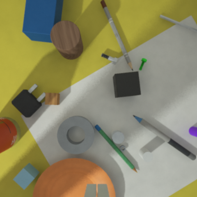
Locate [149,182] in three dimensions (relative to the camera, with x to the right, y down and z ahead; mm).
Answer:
(94, 154, 319)

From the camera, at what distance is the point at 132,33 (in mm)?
325

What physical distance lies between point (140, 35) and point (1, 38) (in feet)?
0.848

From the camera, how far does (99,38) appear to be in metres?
0.324

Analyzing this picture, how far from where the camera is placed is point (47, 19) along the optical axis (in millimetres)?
281

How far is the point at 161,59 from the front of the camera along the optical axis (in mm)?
324

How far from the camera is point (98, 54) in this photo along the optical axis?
32.3cm

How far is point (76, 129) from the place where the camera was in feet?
1.049

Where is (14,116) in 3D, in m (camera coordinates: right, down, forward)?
(-0.154, 0.033, 0.319)

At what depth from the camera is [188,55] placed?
1.066 ft

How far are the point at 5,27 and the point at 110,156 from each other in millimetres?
308

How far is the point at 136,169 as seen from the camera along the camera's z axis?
12.58 inches

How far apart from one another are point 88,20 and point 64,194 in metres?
0.320

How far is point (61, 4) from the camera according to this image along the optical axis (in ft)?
1.026

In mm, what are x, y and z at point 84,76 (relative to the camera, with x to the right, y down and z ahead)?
(-26, -41, 322)

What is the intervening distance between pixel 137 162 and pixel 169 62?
0.635ft
